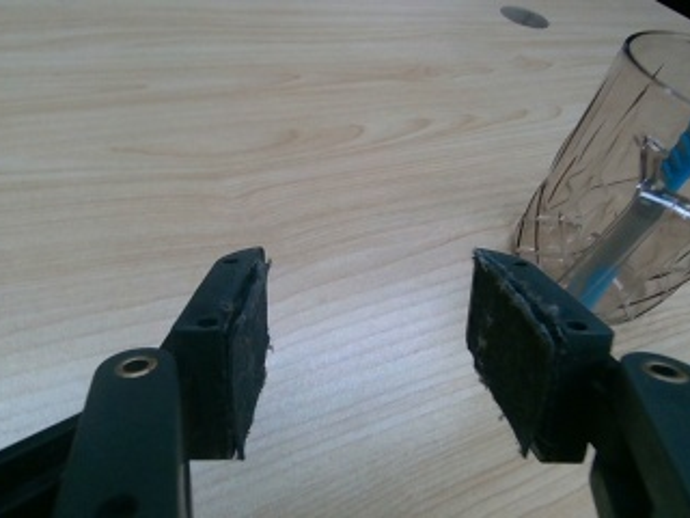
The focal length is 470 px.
[request] From the camera, how far is point (402, 96)?
[reply] 32 cm
[request] Depth of point (117, 350) from the viewer?
[reply] 16 cm
[request] What depth would a depth sensor at the camera report for point (440, 208)?
[reply] 25 cm
[request] Is point (253, 167) farther from the camera than point (499, 482), or is it the other way around?
[reply] point (253, 167)
